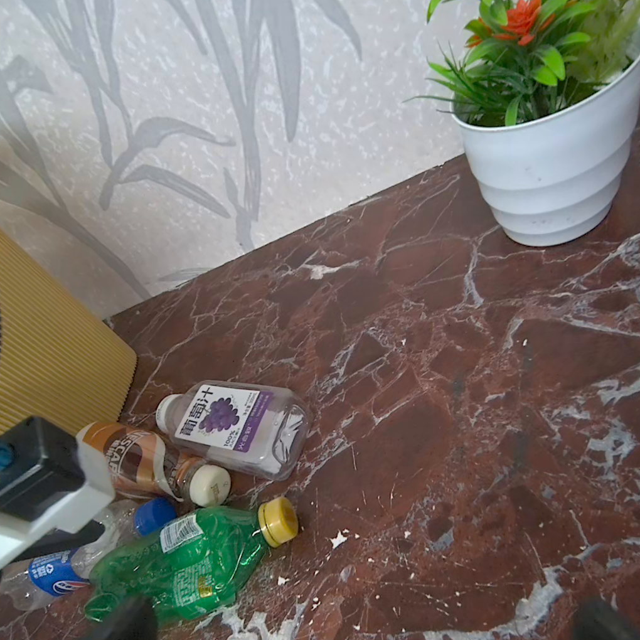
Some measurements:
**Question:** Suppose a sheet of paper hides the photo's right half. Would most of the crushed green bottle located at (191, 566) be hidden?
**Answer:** No.

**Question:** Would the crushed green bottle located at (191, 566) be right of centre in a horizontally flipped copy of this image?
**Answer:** Yes.

